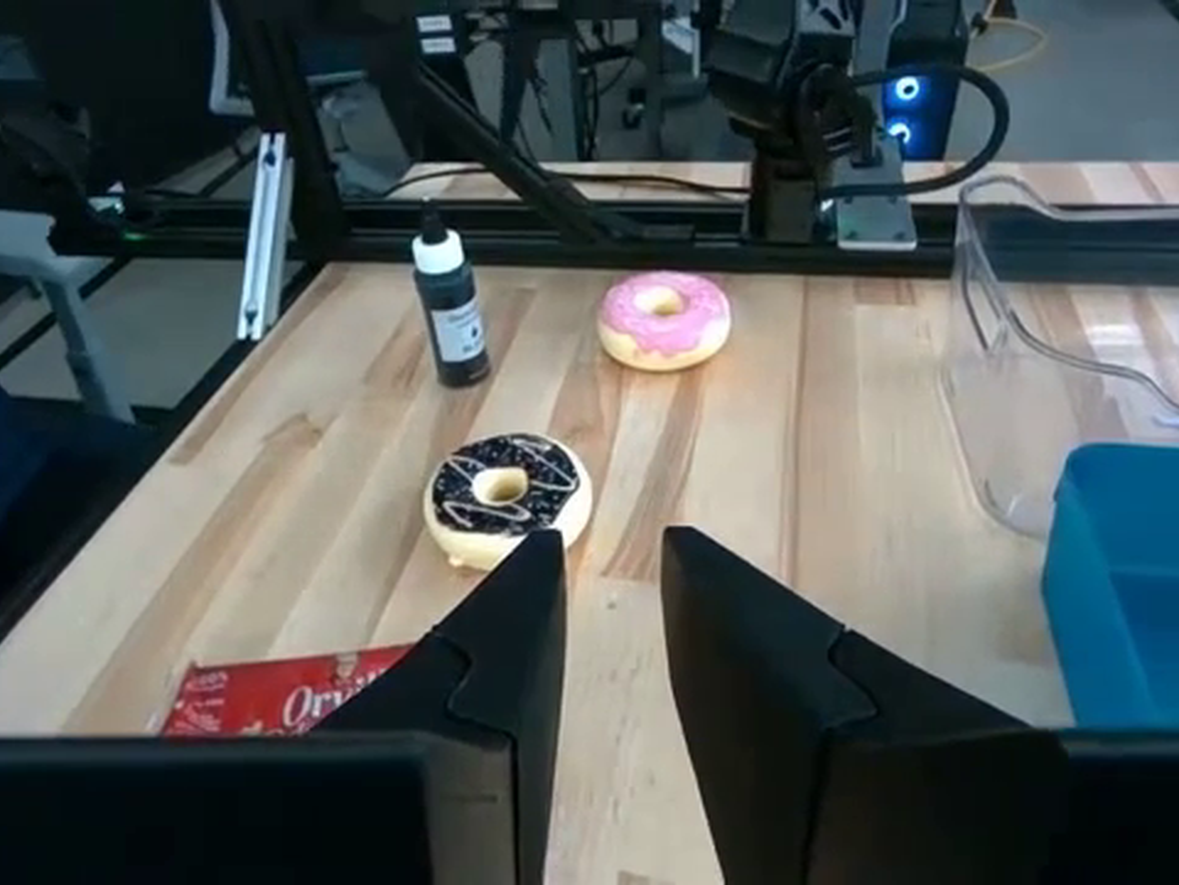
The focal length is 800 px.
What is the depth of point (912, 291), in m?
0.527
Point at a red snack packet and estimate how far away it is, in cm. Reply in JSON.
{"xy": [276, 696], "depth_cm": 33.4}
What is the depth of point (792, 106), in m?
0.477
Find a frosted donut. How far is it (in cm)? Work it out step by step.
Location: (664, 323)
Edge pixels: (598, 322), (730, 322)
Apparent size = 730 - 598 = 132 px
Physical size ≈ 8.1 cm
Depth = focal length · physical size / apparent size = 800 · 8.1 / 132 = 49.1 cm
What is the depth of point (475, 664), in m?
0.068
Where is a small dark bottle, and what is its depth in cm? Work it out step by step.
Location: (445, 279)
Edge pixels: (429, 202), (464, 385)
Apparent size = √((464 - 429)² + (385 - 202)²) = 186 px
Physical size ≈ 11.1 cm
Depth = focal length · physical size / apparent size = 800 · 11.1 / 186 = 47.7 cm
